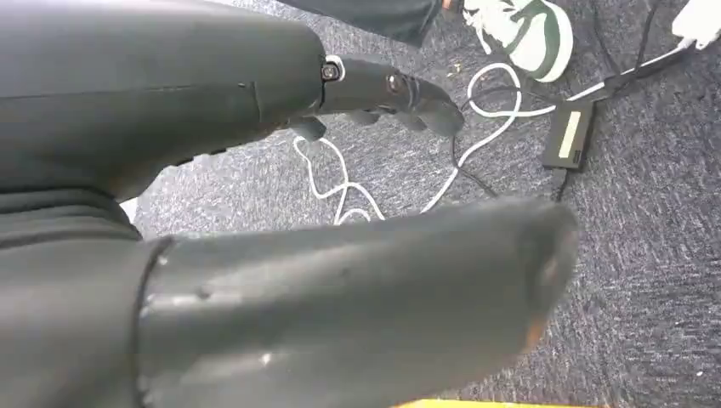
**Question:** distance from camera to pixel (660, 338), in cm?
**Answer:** roughly 41.9 cm

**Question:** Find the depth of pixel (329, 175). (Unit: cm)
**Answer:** roughly 84.4 cm

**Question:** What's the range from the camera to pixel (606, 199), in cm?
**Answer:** roughly 48.6 cm

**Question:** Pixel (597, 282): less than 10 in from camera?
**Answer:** no

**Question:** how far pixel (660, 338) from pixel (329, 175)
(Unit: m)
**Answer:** roughly 0.643 m

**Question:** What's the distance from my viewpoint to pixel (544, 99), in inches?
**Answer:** roughly 22.5 in

